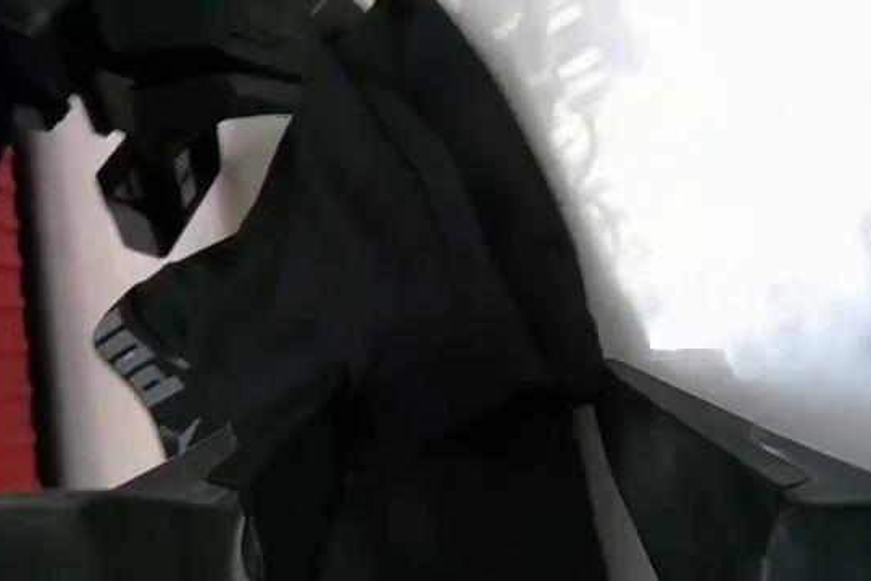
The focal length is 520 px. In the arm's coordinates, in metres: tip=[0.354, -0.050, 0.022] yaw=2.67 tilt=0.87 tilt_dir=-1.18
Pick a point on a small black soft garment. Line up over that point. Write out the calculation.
Small black soft garment: pixel (373, 331)
Where the gripper would land: (508, 386)
Gap right in the picture: about -0.039 m
Gap up in the picture: about 0.015 m
Picture right, in the arm's axes = (cos(yaw), sin(yaw)) = (cos(2.67), sin(2.67)) = (-0.891, 0.454)
Picture up, in the arm's axes = (-sin(yaw), cos(yaw)) = (-0.454, -0.891)
Move = gap right * picture right + gap up * picture up = -0.039 * (-0.891, 0.454) + 0.015 * (-0.454, -0.891) = (0.028, -0.031) m
Target = tip + move = (0.354, -0.050) + (0.028, -0.031) = (0.382, -0.081) m
Length of the move = sqrt(0.028^2 + (-0.031)^2) = 0.042 m
Already lined up (within 0.02 m)? 0.042 >= 0.02, so no
